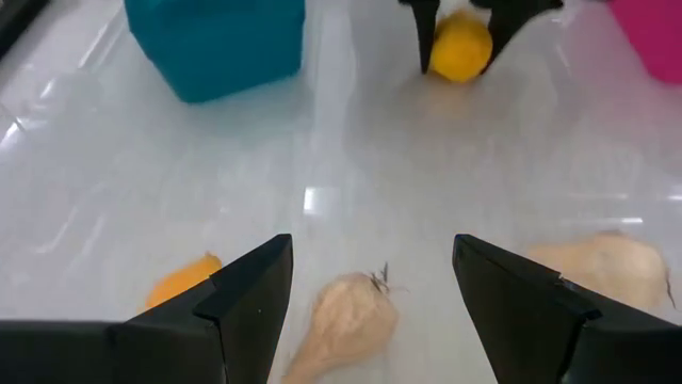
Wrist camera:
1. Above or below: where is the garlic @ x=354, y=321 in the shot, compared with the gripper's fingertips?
below
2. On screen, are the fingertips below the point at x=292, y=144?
yes
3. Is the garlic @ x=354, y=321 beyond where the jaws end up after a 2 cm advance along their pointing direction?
yes
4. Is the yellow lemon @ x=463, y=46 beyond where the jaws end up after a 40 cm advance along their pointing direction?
no
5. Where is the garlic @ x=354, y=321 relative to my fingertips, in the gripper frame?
left: 0.005 m, down: 0.059 m, forward: 0.039 m
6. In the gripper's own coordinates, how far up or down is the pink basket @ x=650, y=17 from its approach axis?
up: 0.100 m
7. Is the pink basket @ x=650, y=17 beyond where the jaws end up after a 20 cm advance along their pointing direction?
yes
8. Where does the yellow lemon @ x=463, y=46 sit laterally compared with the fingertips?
right: 0.081 m
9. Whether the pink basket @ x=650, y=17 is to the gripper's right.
yes
